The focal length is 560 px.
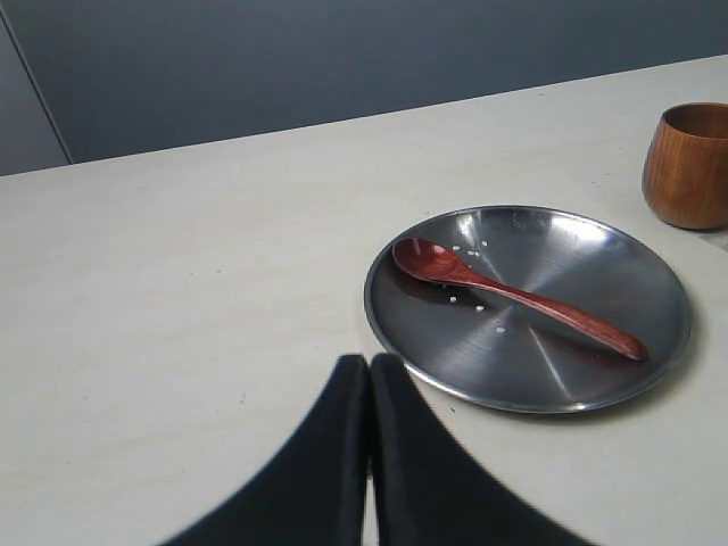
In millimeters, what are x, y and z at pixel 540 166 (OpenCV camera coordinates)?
(168, -76, 527)

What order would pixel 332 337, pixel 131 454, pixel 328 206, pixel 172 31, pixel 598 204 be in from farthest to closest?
pixel 172 31 > pixel 328 206 > pixel 598 204 > pixel 332 337 > pixel 131 454

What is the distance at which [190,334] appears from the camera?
386mm

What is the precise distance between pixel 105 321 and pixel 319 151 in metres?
0.288

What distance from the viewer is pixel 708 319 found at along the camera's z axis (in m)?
0.350

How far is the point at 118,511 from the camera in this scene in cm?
28.5

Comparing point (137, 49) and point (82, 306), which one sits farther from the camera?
point (137, 49)

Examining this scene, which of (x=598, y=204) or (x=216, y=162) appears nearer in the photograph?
(x=598, y=204)

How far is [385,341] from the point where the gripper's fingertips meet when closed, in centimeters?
22.4

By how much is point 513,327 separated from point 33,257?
15.94 inches

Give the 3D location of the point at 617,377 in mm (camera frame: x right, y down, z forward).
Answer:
(142, 72, 314)

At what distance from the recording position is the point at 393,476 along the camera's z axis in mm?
73

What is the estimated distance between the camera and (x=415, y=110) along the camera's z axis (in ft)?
2.199

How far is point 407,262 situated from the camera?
1.328ft

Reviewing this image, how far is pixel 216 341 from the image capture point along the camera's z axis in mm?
378

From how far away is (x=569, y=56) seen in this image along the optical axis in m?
0.966

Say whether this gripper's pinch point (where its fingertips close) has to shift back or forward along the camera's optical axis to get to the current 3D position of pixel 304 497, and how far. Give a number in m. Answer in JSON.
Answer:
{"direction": "back", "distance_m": 0.052}

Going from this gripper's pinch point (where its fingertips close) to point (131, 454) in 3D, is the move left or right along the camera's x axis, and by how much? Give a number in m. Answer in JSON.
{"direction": "left", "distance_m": 0.129}

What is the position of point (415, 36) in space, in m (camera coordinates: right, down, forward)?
(0.087, -0.342, 0.913)

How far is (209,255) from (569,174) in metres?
0.325

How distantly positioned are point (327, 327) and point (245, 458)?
0.105 meters

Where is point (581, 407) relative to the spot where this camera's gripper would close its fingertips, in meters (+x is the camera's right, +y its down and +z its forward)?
(0.112, 0.051, 0.172)

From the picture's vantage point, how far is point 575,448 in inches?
11.28

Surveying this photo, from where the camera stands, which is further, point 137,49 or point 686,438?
point 137,49

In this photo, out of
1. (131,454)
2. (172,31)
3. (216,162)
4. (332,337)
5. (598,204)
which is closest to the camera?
(131,454)

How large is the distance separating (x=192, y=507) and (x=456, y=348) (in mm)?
170

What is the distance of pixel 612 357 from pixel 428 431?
28.0cm
